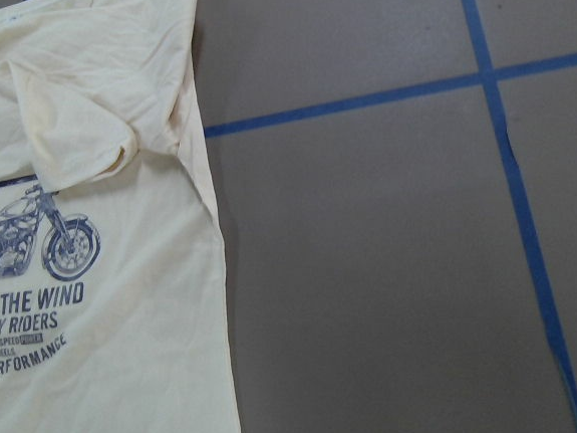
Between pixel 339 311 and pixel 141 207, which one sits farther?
pixel 141 207

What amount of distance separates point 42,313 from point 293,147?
23.0 centimetres

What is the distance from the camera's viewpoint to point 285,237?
34.0cm

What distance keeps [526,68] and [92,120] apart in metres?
0.345

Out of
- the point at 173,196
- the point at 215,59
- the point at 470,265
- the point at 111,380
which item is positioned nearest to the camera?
the point at 470,265

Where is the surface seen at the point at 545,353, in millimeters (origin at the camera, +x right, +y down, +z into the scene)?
(158, 84, 286)

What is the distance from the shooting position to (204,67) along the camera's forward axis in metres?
0.396

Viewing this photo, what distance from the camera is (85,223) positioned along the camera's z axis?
0.372m

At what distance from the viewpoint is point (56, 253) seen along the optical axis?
370 mm

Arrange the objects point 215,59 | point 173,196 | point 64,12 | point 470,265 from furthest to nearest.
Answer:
point 64,12, point 215,59, point 173,196, point 470,265

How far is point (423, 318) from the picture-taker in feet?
1.002

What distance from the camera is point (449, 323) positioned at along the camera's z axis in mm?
301

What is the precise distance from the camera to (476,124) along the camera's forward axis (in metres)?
0.333

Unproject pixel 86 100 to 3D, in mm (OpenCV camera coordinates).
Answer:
(-176, -101, 405)

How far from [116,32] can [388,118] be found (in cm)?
26.1

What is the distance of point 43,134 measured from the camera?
15.79 inches

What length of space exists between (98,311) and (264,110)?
7.88 inches

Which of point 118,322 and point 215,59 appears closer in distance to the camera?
point 118,322

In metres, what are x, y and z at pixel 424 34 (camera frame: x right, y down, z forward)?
(0.106, -0.141, 0.360)

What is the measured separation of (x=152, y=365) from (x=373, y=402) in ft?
0.513

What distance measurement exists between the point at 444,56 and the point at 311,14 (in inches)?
4.50

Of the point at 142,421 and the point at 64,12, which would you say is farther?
the point at 64,12

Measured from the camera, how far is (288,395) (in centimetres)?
31.0
